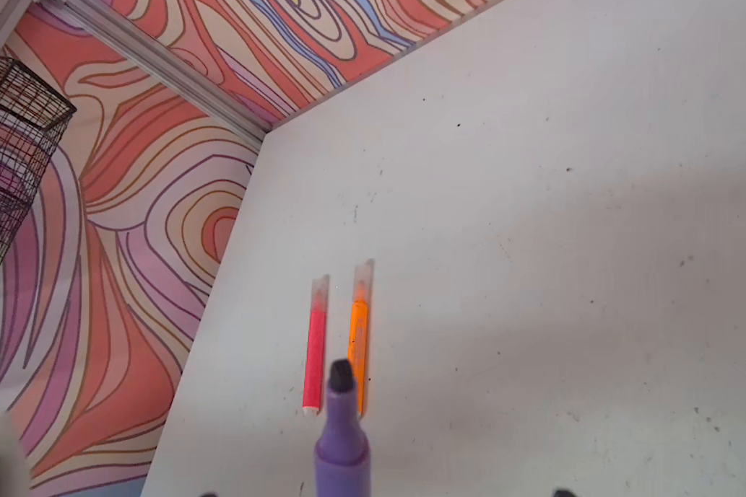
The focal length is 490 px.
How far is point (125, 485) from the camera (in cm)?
67.7
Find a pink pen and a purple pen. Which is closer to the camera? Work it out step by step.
Pink pen: pixel (320, 284), depth ≈ 52.2 cm
Purple pen: pixel (344, 449), depth ≈ 12.0 cm
Compare the depths: 12.0 < 52.2
Answer: purple pen
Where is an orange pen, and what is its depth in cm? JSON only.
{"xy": [363, 281], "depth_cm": 47.1}
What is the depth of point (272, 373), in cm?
52.5
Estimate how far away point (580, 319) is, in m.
0.306
